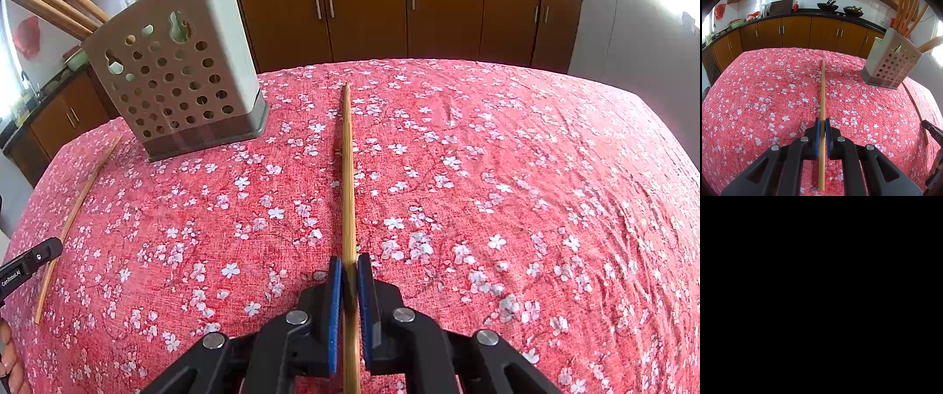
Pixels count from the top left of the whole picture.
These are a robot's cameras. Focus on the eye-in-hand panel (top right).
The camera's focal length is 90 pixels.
What is the distance between the camera and point 889,64 (inches)?
Answer: roughly 6.2 inches
how far between point 816,156 and the utensil holder at 893,65
(Unit: inches)
Answer: roughly 8.7 inches
Range to the chopstick at 822,92 (inches)?
Answer: roughly 6.3 inches
Is the utensil holder at 893,65 more distant from the camera than 4 inches? Write 1 for yes and 0 for no.
Answer: 1
Which object has the greater depth, point 851,144 or point 795,75?
Answer: point 795,75
Which is closer to where the photo was taken from, point 772,40 or point 797,65?
Answer: point 797,65
How far is point 851,144 to point 889,64 (inches)?
Answer: roughly 7.3 inches
